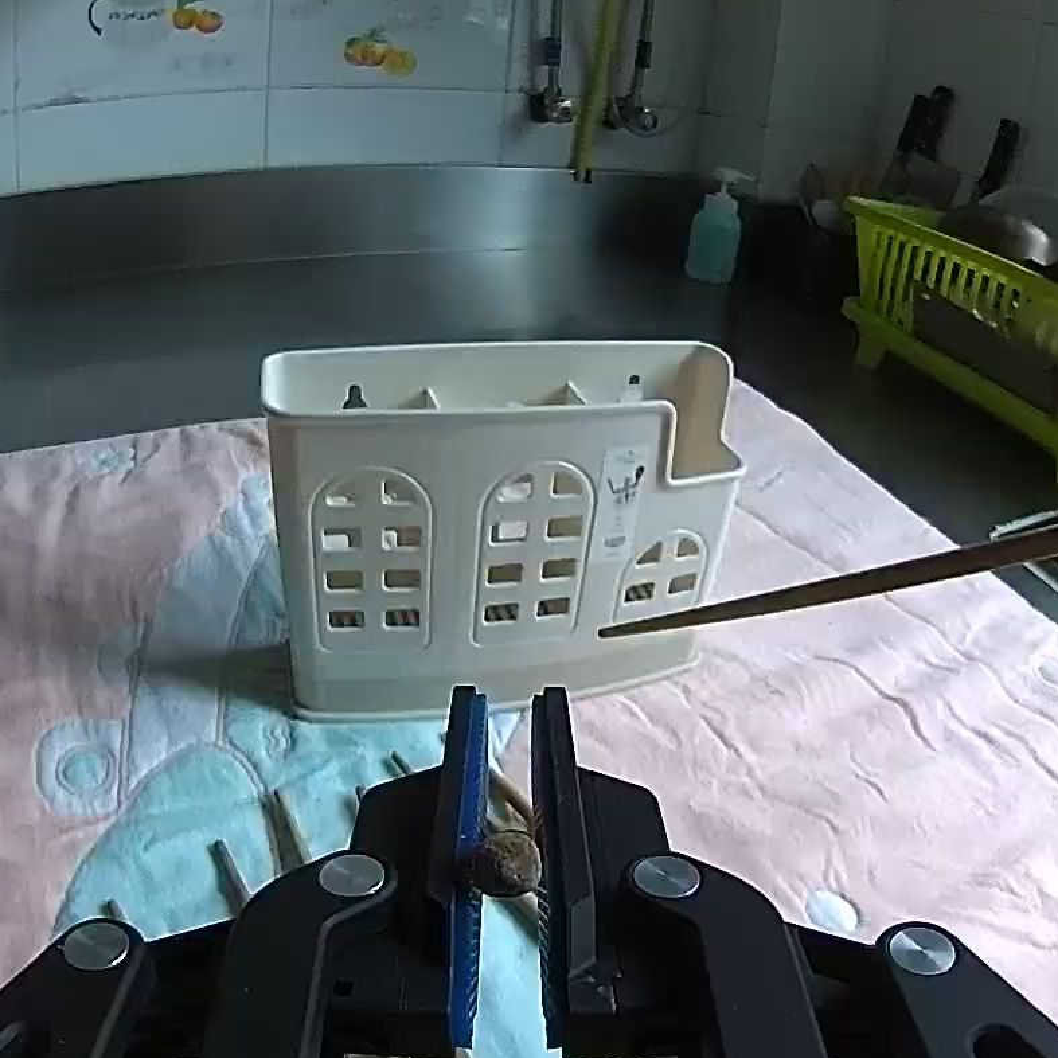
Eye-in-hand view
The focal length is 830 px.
Operator: How is the soap bottle positioned relative to the camera? Give its x, y, z in mm, where the axes are x right, y down, z forward.
Robot: (279, -368, 1072)
